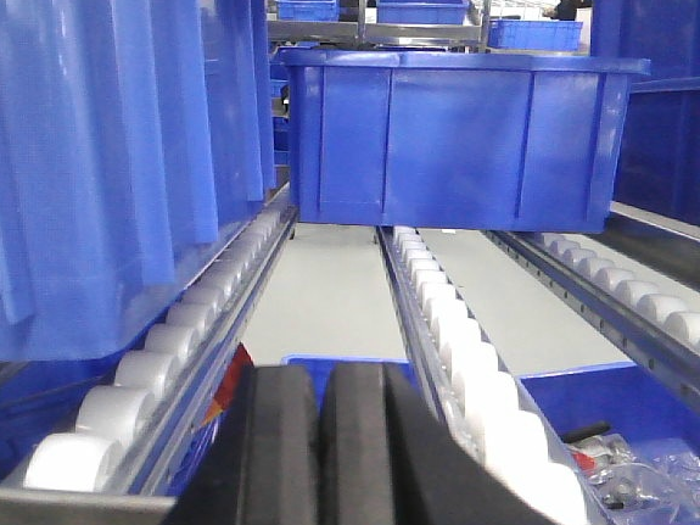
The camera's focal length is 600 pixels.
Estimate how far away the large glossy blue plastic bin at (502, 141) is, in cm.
61.3
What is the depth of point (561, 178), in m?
0.617
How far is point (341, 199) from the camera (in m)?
0.629
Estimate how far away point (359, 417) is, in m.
0.087
